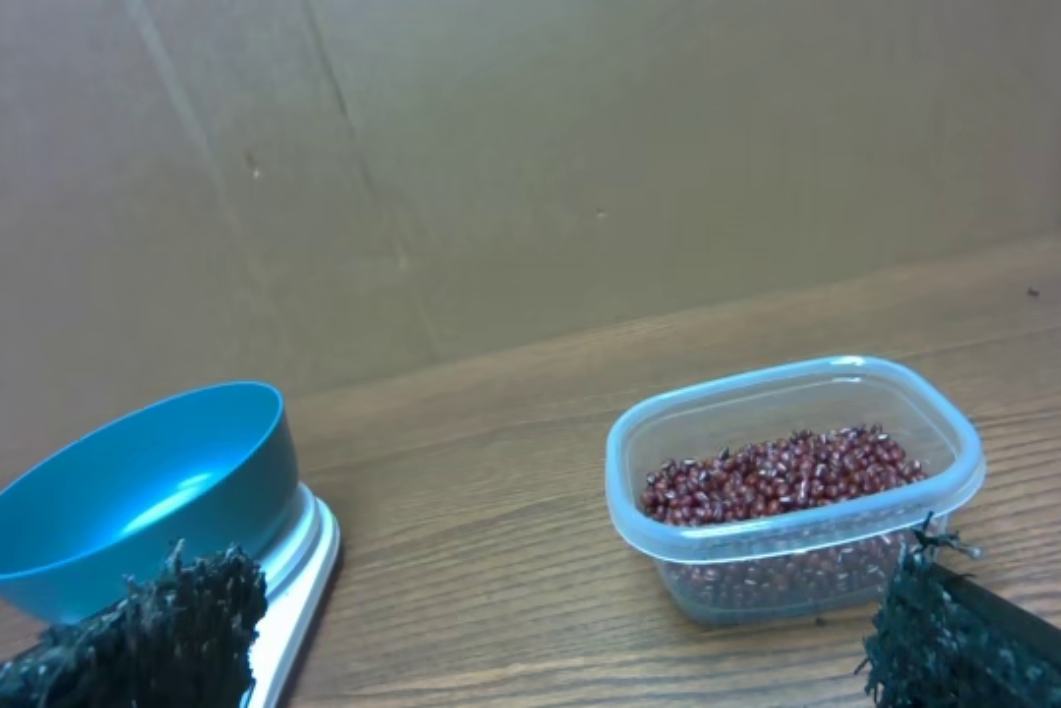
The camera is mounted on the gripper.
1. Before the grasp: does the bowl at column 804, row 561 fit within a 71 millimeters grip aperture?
no
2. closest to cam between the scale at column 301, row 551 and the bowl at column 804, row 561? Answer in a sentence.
Between the scale at column 301, row 551 and the bowl at column 804, row 561, the one more in the foreground is the bowl.
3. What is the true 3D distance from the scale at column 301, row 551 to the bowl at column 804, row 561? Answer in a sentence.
The distance of the scale at column 301, row 551 from the bowl at column 804, row 561 is about 276 millimeters.
